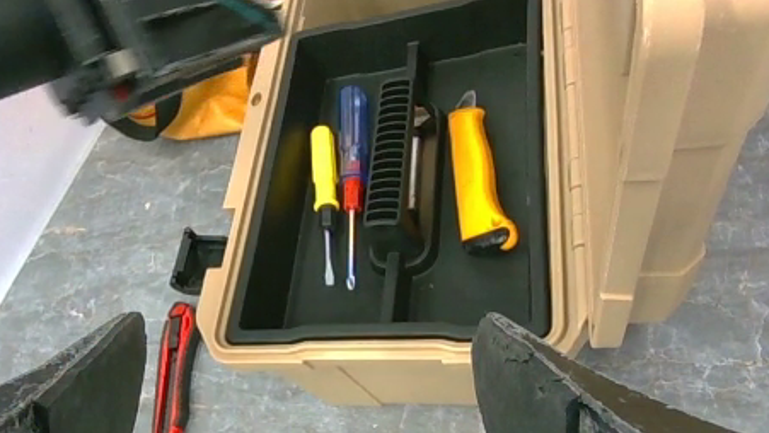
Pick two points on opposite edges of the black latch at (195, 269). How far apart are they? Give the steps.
Real size ≈ 4.9 cm
Edges: (189, 294), (205, 236)
Size in pixels = √((205 - 189)² + (294 - 236)²) = 60 px
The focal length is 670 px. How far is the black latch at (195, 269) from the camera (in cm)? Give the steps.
Distance from the camera = focal length × real size / size in pixels = 670 × 4.9 / 60 = 54.7 cm
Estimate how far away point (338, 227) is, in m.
0.50
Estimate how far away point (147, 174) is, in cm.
82.6
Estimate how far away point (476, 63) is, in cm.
53.1
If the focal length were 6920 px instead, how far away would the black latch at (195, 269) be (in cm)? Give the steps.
Distance from the camera = focal length × real size / size in pixels = 6920 × 4.9 / 60 = 565.1 cm
